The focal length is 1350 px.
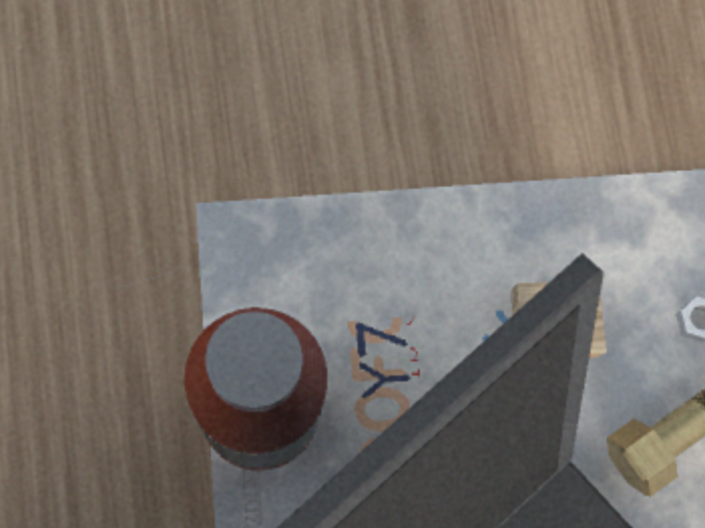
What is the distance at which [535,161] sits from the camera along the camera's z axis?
1.912ft

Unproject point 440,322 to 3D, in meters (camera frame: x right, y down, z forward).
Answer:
(0.037, 0.024, 0.563)

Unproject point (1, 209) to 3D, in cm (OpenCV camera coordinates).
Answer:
(-14.9, -2.3, 56.5)

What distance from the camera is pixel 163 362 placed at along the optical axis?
555 millimetres

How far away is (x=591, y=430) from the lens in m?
0.56

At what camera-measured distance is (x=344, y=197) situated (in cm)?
57.3

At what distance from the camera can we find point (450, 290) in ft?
1.86

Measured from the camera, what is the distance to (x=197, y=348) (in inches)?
17.82

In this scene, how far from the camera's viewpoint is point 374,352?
1.834ft

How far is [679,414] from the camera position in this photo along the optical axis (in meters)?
0.54

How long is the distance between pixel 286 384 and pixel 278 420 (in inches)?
1.09
